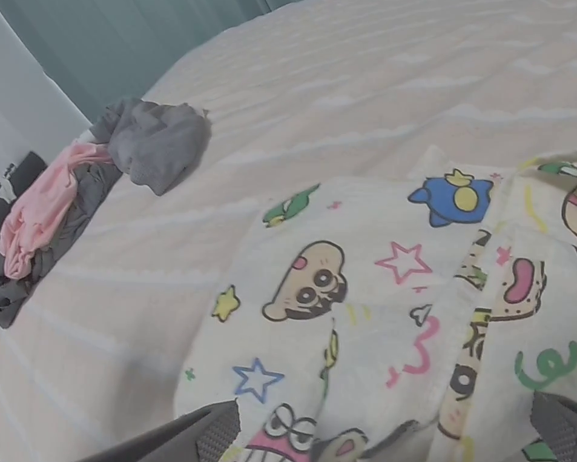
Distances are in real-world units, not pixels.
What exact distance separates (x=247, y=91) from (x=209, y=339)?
466 millimetres

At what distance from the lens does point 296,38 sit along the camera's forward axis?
25.36 inches

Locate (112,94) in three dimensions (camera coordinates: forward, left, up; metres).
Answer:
(1.978, 1.208, 0.889)

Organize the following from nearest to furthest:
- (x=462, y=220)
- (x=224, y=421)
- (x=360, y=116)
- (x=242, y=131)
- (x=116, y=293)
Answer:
(x=224, y=421)
(x=462, y=220)
(x=360, y=116)
(x=116, y=293)
(x=242, y=131)

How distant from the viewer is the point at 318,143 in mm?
314

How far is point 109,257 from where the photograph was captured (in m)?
0.417

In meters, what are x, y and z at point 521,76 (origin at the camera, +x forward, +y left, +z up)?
(0.229, -0.213, 0.156)

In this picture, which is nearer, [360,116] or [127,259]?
[360,116]

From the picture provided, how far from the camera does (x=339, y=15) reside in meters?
0.644

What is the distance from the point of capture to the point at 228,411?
0.090 m

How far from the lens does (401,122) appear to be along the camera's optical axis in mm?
270

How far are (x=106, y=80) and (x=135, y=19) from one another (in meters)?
0.528

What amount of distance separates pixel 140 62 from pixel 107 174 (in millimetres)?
1541

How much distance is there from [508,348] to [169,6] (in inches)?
75.51

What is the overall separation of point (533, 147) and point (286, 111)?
0.301 m

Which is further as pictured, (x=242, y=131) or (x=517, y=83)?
(x=242, y=131)

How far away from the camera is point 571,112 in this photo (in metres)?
0.179

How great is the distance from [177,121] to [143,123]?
0.289 feet

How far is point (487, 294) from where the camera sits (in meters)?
0.086

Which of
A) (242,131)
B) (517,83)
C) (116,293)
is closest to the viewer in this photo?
(517,83)

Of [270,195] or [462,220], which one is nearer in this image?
[462,220]

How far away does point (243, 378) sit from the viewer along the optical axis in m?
0.161

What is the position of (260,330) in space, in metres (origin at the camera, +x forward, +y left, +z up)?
(0.168, 0.017, -0.053)
